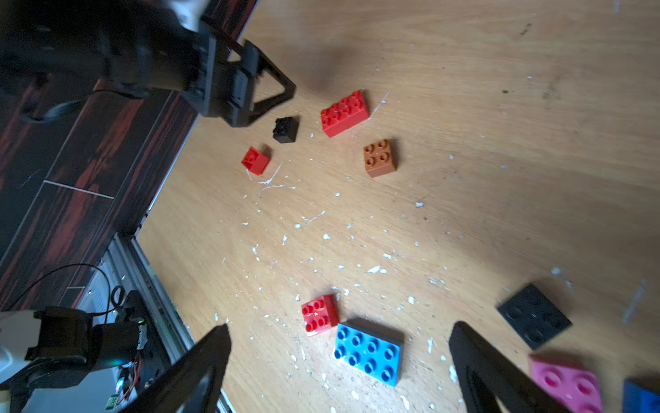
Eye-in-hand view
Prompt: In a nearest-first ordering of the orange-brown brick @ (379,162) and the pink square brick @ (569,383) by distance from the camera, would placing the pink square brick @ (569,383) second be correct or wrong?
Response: wrong

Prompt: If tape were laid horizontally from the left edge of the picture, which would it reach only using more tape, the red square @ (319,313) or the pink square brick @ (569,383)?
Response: the pink square brick

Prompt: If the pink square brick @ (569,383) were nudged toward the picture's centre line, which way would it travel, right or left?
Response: left

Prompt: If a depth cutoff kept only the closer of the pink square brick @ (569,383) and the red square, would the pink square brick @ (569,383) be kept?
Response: yes

